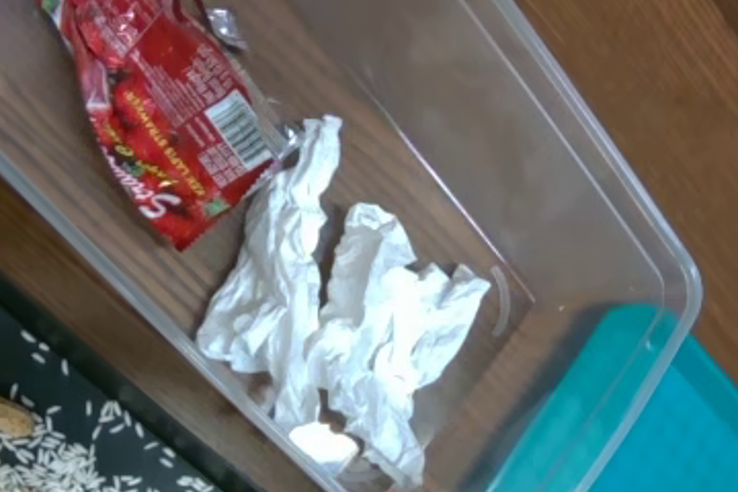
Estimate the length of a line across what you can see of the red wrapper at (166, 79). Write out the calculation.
Real span ~ 6.2 cm
Endpoints: (91, 115), (225, 53)
Span in the image = sqrt((225 - 91)**2 + (115 - 53)**2) = 148 px
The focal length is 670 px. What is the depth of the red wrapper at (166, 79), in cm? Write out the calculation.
Depth = focal length * real span / span in the image = 670 * 6.2 / 148 = 28.1 cm
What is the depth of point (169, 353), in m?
0.303
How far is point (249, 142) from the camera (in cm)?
27.9
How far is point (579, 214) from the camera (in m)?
0.313
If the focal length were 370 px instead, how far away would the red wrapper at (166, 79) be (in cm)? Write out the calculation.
Depth = focal length * real span / span in the image = 370 * 6.2 / 148 = 15.5 cm
